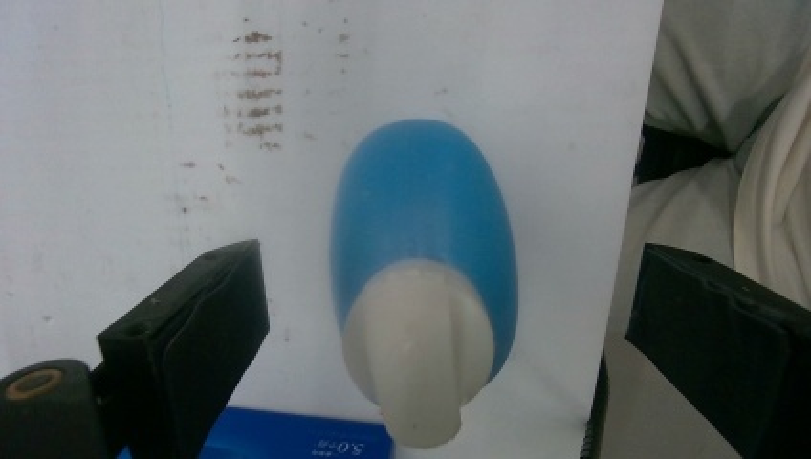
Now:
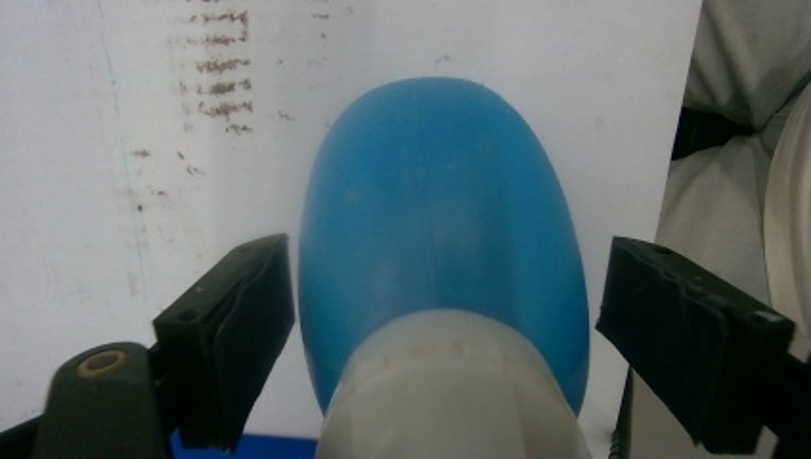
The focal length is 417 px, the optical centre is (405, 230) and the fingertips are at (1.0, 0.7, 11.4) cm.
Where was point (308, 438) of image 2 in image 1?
[318, 416]
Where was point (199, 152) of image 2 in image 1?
[237, 164]
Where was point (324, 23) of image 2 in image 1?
[344, 61]
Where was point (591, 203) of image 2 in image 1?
[564, 213]
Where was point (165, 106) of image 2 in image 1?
[210, 126]
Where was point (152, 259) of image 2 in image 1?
[191, 254]
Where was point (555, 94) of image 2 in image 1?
[534, 122]
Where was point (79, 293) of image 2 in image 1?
[128, 282]
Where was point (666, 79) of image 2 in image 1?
[627, 111]
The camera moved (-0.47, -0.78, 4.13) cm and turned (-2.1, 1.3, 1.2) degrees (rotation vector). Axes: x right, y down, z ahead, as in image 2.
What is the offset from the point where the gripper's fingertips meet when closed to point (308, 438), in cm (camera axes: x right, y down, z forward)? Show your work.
Match in image 1: (318, 416)
Lens distortion: small
With the camera's turn undone = (318, 416) rotated by (2.1, -1.3, -1.2) degrees = (313, 401)
Parallax in y = 401 - 438 = -37 px
Pixels from centre = 401 - 230 = 171 px
Depth = (focal length * move down - pixels from centre * move ahead) / parallax = (417 * (-0.78) - 171 * 4.13) / (-37) = (-325.26 - 706.23) / (-37) = -1031.49 / (-37) = 27.9 cm
Right of the camera ≈ -6.5 cm
Down from the camera ≈ 14.2 cm
Offset = (right, down, depth) - fingertips = (-6.5, 14.2, 27.9) - (1.0, 0.7, 11.4) = (-7.5, 13.5, 16.5) cm
Would the fingertips close on that exact spot? no
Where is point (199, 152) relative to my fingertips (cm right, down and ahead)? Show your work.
Match in image 1: (237, 164)
Lens distortion: small
With the camera's turn undone = (237, 164) rotated by (2.1, -1.3, -1.2) degrees = (223, 151)
Parallax in x = 223 - 199 = 24 px
Pixels from centre = 223 - 405 = -182 px
Depth = (focal length * move right - pixels from centre * move ahead) / parallax = (417 * (-0.47) - (-182) * 4.13) / 24 = (-195.99 - (-751.66)) / 24 = 555.67 / 24 = 23.2 cm
Right of the camera ≈ -11.6 cm
Down from the camera ≈ -4.4 cm
Offset = (right, down, depth) - fingertips = (-11.6, -4.4, 23.2) - (1.0, 0.7, 11.4) = (-12.6, -5.1, 11.8) cm
Would the fingertips close on that exact spot? no
